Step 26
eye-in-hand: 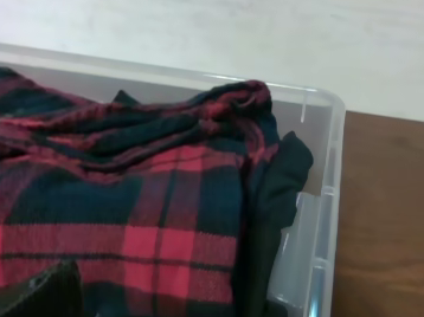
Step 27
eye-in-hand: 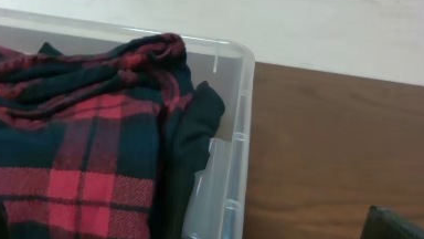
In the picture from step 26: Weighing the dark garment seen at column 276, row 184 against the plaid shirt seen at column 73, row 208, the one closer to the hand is the plaid shirt.
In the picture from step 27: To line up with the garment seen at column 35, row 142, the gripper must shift left.
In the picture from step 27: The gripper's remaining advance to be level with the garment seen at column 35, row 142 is eight centimetres.
